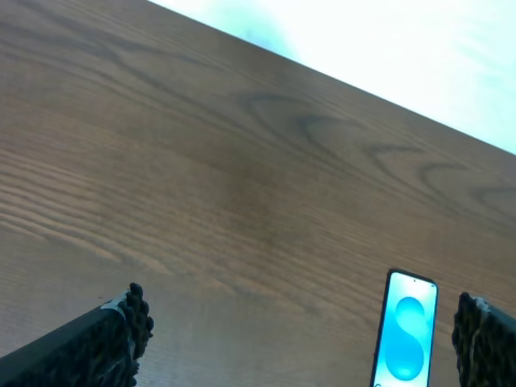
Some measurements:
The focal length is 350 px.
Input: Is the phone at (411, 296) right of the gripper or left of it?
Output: right
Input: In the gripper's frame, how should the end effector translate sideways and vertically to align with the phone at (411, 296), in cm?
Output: 14.3 right, 25.7 down
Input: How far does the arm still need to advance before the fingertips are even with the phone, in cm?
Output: 29.0
